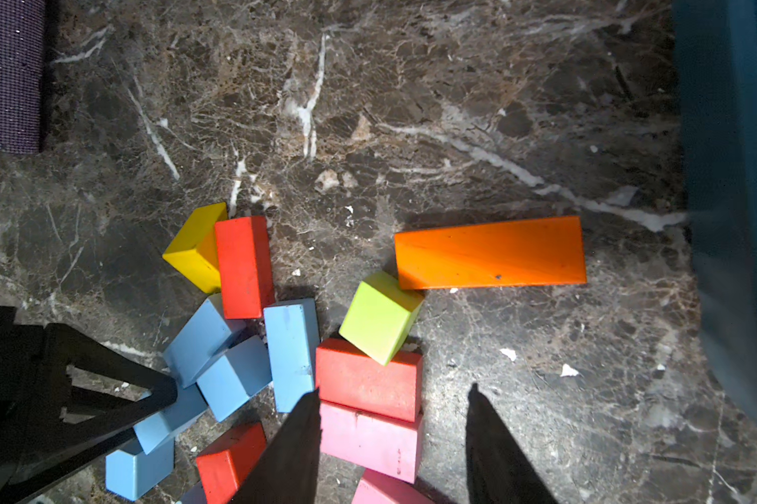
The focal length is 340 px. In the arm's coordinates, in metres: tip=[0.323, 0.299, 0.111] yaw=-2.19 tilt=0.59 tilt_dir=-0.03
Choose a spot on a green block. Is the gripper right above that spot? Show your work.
Green block: pixel (382, 312)
Going straight down, the gripper lands at: (451, 316)
Gap right in the image ≈ -0.029 m
Gap up in the image ≈ 0.006 m
Image right, in the arm's axes = (cos(yaw), sin(yaw)) = (cos(-2.19), sin(-2.19)) = (-0.580, -0.814)
Image up, in the arm's axes = (-sin(yaw), cos(yaw)) = (0.814, -0.580)
Move = gap right × image right + gap up × image up = -0.029 × (-0.580, -0.814) + 0.006 × (0.814, -0.580) = (0.022, 0.020) m
Target = tip + move = (0.323, 0.299) + (0.022, 0.020) = (0.345, 0.319) m
Length of the move = √(0.022² + 0.020²) = 0.030 m
Lined up (within 0.02 m)? 0.030 ≥ 0.02, so no
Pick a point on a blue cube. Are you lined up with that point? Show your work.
Blue cube: pixel (137, 469)
Going straight down, the gripper lands at: (451, 316)
Gap right in the image ≈ -0.207 m
Gap up in the image ≈ -0.112 m
Image right, in the arm's axes = (cos(yaw), sin(yaw)) = (cos(-2.19), sin(-2.19)) = (-0.580, -0.814)
Image up, in the arm's axes = (-sin(yaw), cos(yaw)) = (0.814, -0.580)
Move = gap right × image right + gap up × image up = -0.207 × (-0.580, -0.814) + (-0.112) × (0.814, -0.580) = (0.029, 0.233) m
Target = tip + move = (0.323, 0.299) + (0.029, 0.233) = (0.352, 0.532) m
Length of the move = √(0.029² + 0.233²) = 0.235 m
Lined up (within 0.02 m)? 0.235 ≥ 0.02, so no
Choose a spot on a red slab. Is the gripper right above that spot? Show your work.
Red slab: pixel (240, 235)
Going straight down, the gripper lands at: (451, 316)
Gap right in the image ≈ -0.130 m
Gap up in the image ≈ 0.039 m
Image right, in the arm's axes = (cos(yaw), sin(yaw)) = (cos(-2.19), sin(-2.19)) = (-0.580, -0.814)
Image up, in the arm's axes = (-sin(yaw), cos(yaw)) = (0.814, -0.580)
Move = gap right × image right + gap up × image up = -0.130 × (-0.580, -0.814) + 0.039 × (0.814, -0.580) = (0.107, 0.083) m
Target = tip + move = (0.323, 0.299) + (0.107, 0.083) = (0.430, 0.382) m
Length of the move = √(0.107² + 0.083²) = 0.135 m
Lined up (within 0.02 m)? 0.135 ≥ 0.02, so no
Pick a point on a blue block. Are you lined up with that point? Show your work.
Blue block: pixel (292, 341)
Going straight down, the gripper lands at: (451, 316)
Gap right in the image ≈ -0.091 m
Gap up in the image ≈ -0.019 m
Image right, in the arm's axes = (cos(yaw), sin(yaw)) = (cos(-2.19), sin(-2.19)) = (-0.580, -0.814)
Image up, in the arm's axes = (-sin(yaw), cos(yaw)) = (0.814, -0.580)
Move = gap right × image right + gap up × image up = -0.091 × (-0.580, -0.814) + (-0.019) × (0.814, -0.580) = (0.037, 0.085) m
Target = tip + move = (0.323, 0.299) + (0.037, 0.085) = (0.360, 0.384) m
Length of the move = √(0.037² + 0.085²) = 0.093 m
Lined up (within 0.02 m)? 0.093 ≥ 0.02, so no
